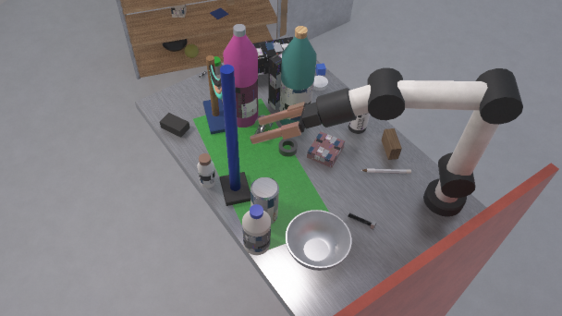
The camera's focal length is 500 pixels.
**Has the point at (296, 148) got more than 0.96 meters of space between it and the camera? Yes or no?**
Yes

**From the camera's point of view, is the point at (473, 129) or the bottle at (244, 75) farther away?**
The bottle at (244, 75)

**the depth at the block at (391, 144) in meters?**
1.34 meters

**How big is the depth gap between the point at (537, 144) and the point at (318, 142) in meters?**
1.25 meters

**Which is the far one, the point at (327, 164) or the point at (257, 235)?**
The point at (327, 164)

